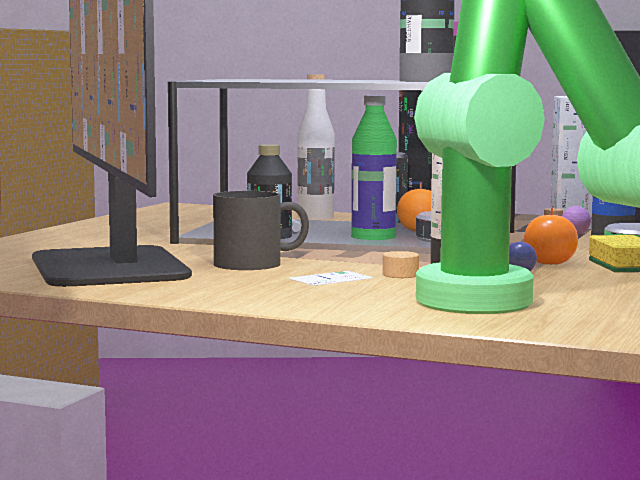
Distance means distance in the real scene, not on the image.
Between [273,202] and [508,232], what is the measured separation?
340mm

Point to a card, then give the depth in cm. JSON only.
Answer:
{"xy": [330, 278], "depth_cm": 141.3}

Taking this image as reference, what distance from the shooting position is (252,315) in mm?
1216

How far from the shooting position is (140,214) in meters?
1.988

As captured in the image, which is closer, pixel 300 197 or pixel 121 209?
pixel 121 209

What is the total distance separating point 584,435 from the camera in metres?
3.660

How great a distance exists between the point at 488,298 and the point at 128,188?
478 millimetres

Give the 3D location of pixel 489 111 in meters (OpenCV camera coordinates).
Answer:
(0.169, -0.128, 1.195)

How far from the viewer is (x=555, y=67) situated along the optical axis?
48.10 inches

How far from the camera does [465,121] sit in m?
1.185

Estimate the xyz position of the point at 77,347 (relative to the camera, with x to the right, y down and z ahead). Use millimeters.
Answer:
(-803, 356, 3977)

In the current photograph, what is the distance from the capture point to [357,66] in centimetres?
444.5

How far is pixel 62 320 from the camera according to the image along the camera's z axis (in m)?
1.306

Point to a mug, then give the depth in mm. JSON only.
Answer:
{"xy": [251, 229], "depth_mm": 1462}

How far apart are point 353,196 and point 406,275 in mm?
276

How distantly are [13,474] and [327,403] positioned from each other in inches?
51.68

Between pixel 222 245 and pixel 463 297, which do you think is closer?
pixel 463 297

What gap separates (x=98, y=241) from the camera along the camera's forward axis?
169.5cm

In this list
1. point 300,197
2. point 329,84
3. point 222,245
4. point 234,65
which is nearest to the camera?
point 222,245
